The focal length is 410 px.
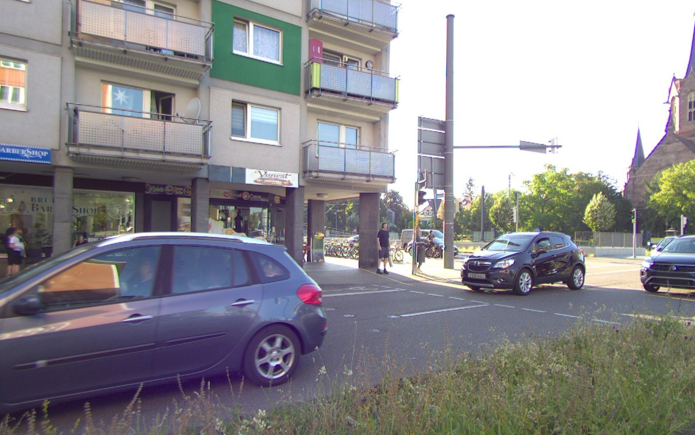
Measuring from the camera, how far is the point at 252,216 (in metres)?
23.4

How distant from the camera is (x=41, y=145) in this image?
10.7 metres

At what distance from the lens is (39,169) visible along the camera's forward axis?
479 inches

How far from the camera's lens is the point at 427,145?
19.9 m

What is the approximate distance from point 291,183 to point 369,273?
427 centimetres

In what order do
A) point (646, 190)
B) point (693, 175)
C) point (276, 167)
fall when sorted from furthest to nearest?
point (646, 190)
point (693, 175)
point (276, 167)

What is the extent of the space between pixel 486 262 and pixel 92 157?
11485 mm

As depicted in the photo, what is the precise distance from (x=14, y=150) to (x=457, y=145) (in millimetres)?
17181

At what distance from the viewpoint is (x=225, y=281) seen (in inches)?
157

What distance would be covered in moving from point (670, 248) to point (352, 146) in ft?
36.7

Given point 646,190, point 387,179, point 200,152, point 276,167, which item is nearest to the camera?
point 200,152

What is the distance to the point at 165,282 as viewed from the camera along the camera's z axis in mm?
3995

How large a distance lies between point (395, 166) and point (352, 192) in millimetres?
3115

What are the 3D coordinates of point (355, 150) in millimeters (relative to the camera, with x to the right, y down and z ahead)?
(297, -2398, 15528)

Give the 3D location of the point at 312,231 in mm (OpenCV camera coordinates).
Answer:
(-1805, 673, 21177)

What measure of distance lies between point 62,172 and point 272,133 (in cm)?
666

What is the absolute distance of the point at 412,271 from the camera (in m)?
16.1

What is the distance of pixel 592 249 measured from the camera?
3149cm

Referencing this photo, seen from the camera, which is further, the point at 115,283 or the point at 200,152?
the point at 200,152

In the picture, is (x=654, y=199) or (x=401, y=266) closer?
(x=401, y=266)

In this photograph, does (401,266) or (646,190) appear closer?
(401,266)

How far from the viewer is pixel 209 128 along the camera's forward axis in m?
13.4

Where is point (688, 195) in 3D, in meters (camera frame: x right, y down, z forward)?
(55.36, -3.30, 69.14)
